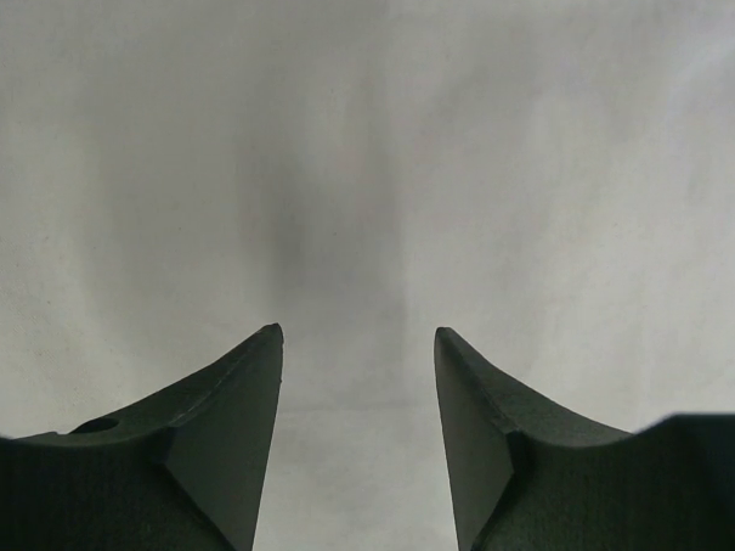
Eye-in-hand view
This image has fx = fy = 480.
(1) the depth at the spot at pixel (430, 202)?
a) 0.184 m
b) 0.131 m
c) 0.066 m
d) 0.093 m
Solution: a
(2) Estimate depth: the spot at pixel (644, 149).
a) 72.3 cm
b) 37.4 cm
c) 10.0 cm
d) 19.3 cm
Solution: d
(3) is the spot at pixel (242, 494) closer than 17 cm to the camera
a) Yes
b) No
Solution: a
